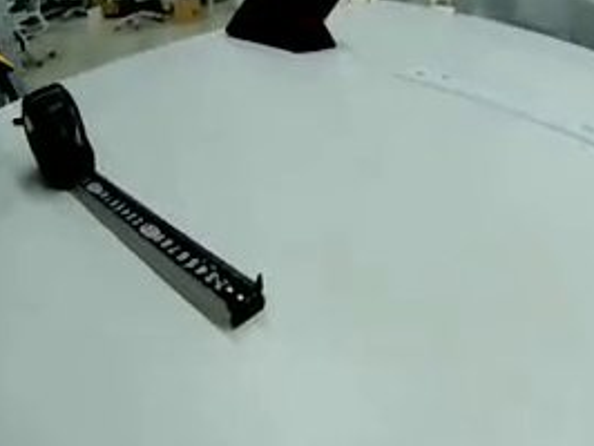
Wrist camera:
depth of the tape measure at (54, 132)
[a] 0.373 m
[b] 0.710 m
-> [a] 0.373 m
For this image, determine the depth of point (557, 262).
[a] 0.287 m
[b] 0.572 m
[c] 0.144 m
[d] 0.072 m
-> [a] 0.287 m
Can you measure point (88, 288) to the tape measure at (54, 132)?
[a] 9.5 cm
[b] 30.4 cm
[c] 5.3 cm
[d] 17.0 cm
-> [d] 17.0 cm
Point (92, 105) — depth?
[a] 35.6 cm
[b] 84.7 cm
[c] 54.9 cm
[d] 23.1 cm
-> [c] 54.9 cm
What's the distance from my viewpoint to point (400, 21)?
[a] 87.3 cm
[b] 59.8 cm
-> [a] 87.3 cm
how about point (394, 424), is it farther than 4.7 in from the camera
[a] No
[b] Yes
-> [b] Yes
